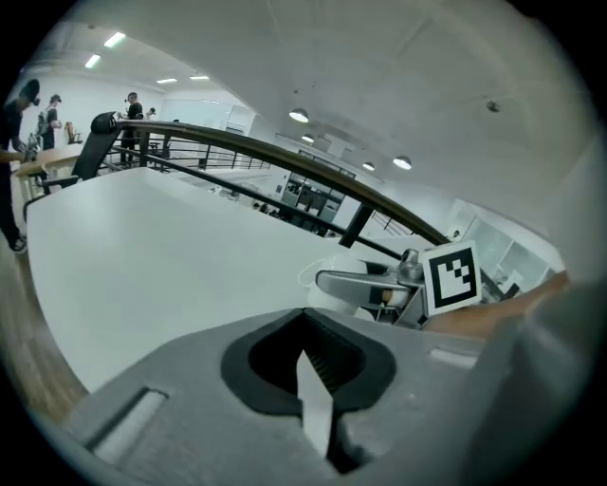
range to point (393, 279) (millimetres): 145
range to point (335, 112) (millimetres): 3426
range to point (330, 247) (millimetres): 529
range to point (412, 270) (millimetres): 140
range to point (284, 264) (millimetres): 343
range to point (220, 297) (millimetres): 206
